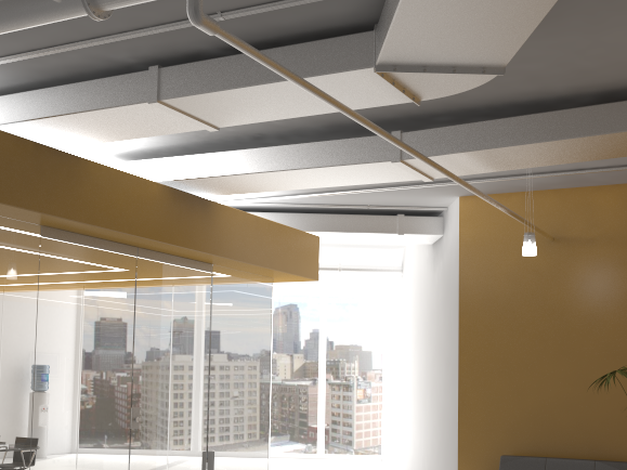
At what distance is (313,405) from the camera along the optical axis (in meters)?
21.8

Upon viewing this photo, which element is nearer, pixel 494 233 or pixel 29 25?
pixel 29 25

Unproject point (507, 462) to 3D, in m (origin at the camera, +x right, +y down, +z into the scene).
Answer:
(2.66, 3.13, 13.16)

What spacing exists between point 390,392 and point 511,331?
7.44m

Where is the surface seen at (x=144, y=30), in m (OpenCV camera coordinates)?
(-1.38, -1.66, 7.88)

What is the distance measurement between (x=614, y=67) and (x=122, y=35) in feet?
14.1

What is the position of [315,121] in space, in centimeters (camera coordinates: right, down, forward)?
(2, -122, 1057)

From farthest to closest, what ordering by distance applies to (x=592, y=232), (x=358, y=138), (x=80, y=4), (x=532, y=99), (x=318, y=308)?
(x=318, y=308), (x=592, y=232), (x=358, y=138), (x=532, y=99), (x=80, y=4)

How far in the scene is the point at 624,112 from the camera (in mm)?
9258

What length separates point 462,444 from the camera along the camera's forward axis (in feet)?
45.5

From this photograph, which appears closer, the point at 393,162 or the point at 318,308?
the point at 393,162

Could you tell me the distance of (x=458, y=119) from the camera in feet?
34.3

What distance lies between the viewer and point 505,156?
1008 cm

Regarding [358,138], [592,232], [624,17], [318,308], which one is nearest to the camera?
[624,17]

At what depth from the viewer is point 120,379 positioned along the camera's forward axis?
36.9 feet

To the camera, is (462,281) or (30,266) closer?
(30,266)

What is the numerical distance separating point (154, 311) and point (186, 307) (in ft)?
2.41

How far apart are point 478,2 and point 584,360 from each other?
8.12m

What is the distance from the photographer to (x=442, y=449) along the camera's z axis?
1502cm

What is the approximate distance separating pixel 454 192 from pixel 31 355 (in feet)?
22.4

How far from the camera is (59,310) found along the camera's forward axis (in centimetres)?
1035

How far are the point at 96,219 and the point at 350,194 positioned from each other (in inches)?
200

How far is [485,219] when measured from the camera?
14256 mm
